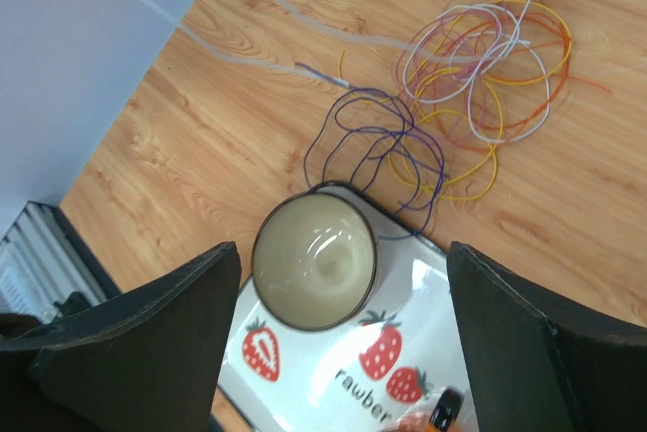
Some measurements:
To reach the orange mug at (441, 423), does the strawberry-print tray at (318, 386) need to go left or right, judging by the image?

right

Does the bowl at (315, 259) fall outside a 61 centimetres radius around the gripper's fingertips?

nope

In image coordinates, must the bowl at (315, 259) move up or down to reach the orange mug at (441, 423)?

down

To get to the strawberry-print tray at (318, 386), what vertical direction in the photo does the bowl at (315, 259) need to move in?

down

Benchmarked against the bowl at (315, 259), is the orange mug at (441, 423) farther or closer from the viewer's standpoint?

closer

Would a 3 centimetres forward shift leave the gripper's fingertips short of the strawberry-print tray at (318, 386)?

yep

